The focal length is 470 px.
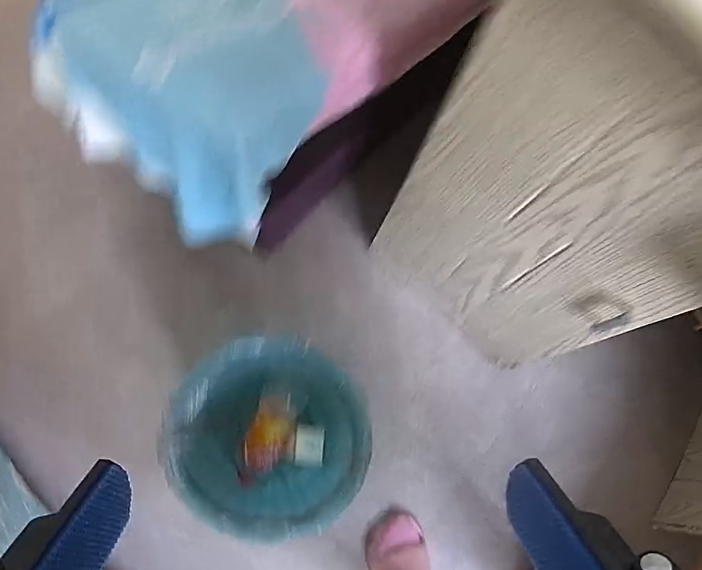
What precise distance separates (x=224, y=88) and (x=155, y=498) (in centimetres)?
64.7

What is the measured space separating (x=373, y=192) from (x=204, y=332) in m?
0.422

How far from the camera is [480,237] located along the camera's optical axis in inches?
23.69

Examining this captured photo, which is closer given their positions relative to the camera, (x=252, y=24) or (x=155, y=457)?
(x=252, y=24)

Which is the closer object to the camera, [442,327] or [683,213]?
[683,213]

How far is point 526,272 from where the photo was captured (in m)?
0.584

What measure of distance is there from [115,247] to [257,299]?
0.973 ft

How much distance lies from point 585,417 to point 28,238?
1201 millimetres

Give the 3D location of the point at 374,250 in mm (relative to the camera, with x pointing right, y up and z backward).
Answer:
(42, 64, -852)

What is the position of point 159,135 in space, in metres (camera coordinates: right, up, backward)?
(-0.224, 0.184, -0.511)

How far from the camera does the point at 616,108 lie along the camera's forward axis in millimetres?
324

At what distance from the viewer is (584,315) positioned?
0.553 meters

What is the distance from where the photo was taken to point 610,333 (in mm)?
540

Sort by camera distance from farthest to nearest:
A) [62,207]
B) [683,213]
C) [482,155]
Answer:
1. [62,207]
2. [482,155]
3. [683,213]

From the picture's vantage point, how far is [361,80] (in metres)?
0.546

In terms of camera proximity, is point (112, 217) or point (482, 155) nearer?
point (482, 155)

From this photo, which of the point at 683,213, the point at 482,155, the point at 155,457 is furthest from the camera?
the point at 155,457

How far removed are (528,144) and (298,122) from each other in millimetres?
247

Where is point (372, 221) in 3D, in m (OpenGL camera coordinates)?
(0.041, 0.124, -0.905)

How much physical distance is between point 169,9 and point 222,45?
10.7 cm

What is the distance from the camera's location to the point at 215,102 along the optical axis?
45.2cm

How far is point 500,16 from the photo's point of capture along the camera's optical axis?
1.130ft

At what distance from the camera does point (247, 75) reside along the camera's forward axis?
0.473 meters
